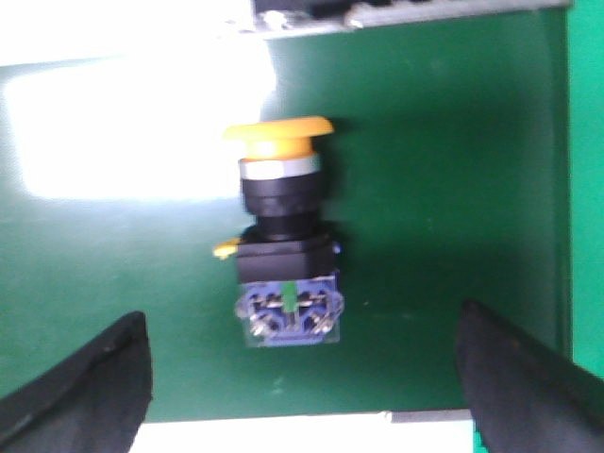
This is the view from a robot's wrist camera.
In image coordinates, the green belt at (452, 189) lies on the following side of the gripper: right.
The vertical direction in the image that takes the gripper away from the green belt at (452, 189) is down.
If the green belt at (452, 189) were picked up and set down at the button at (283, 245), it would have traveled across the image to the left.
